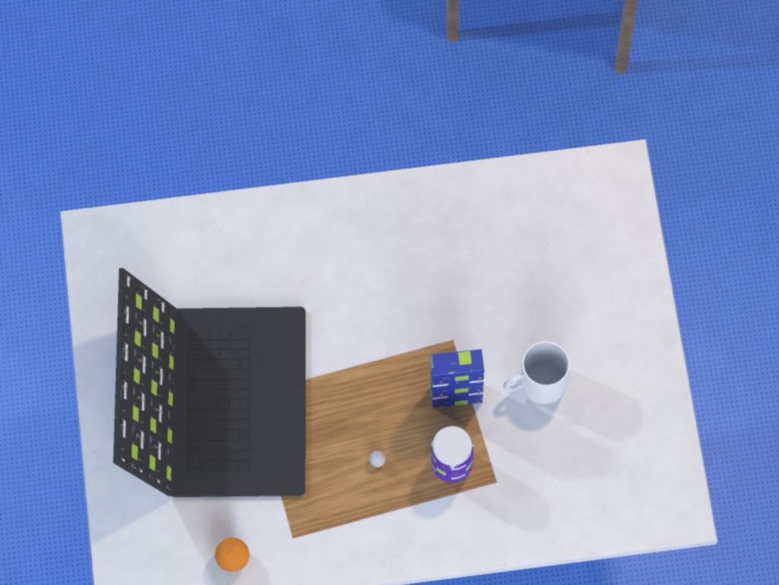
teleop here, will the jar fit between the pads at 0.04m open?
=> no
